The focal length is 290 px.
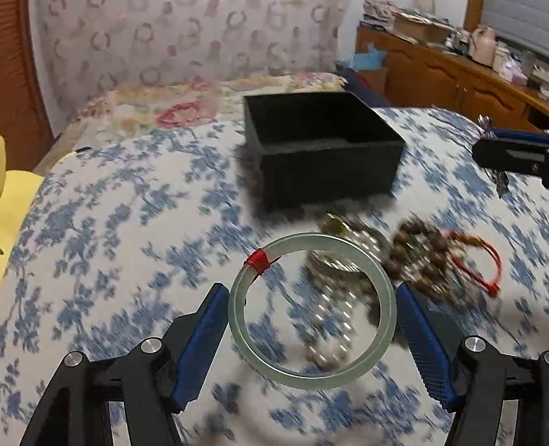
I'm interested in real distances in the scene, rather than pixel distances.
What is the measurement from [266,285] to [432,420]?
0.460 ft

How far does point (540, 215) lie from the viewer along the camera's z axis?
24.2 centimetres

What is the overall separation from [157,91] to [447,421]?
1494 mm

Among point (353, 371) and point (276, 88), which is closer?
point (353, 371)

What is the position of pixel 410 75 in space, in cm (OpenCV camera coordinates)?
(83.2, -93.4, 152.7)

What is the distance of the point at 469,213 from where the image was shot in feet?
0.807

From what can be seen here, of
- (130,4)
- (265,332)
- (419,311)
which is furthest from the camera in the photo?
(130,4)

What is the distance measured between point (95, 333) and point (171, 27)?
205.2 cm

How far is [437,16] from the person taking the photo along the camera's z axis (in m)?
1.500

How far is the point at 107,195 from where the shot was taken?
26.8cm

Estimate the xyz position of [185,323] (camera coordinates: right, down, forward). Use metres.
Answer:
(-0.032, 0.035, 0.094)

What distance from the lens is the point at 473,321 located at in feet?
0.542

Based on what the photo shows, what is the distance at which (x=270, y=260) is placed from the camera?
13.9cm

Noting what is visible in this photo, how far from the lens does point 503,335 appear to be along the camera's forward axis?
0.502ft

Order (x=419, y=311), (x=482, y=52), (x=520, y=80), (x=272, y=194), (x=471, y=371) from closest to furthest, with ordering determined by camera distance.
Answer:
(x=471, y=371)
(x=419, y=311)
(x=272, y=194)
(x=520, y=80)
(x=482, y=52)

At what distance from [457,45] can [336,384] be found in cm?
207.4

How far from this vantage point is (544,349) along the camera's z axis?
0.135 metres

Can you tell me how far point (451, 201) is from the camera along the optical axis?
0.848 feet

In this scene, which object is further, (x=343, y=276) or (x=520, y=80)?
(x=520, y=80)

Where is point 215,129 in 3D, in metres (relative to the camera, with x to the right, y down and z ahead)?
(-0.079, -0.119, 0.359)

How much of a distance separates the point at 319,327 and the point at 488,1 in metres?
2.222

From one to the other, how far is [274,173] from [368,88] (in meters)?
1.298

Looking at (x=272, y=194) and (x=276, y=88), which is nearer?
(x=272, y=194)
